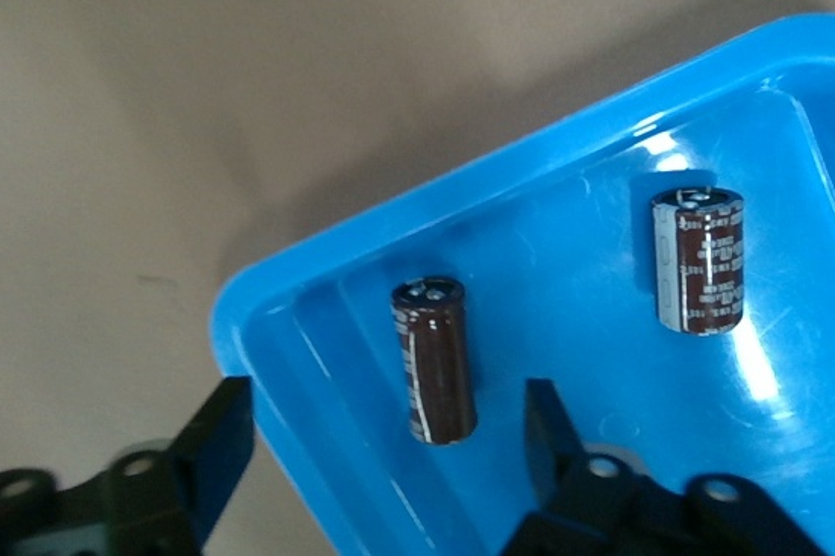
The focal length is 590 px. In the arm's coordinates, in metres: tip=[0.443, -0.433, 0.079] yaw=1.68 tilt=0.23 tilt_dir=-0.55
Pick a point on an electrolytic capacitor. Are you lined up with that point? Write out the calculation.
Electrolytic capacitor: at (437, 358)
Where the gripper would land: (417, 326)
Error right in the image ≈ 0.007 m
Error up in the image ≈ -0.013 m
Image right, in the arm's axes = (cos(yaw), sin(yaw)) = (cos(1.68), sin(1.68)) = (-0.109, 0.994)
Image up, in the arm's axes = (-sin(yaw), cos(yaw)) = (-0.994, -0.109)
Move = error right × image right + error up × image up = 0.007 × (-0.109, 0.994) + (-0.013) × (-0.994, -0.109) = (0.012, 0.008) m
Target = tip + move = (0.443, -0.433) + (0.012, 0.008) = (0.455, -0.425) m
Distance to move = √(0.012² + 0.008²) = 0.014 m
Lined up (within 0.02 m)? 0.014 < 0.02, so yes
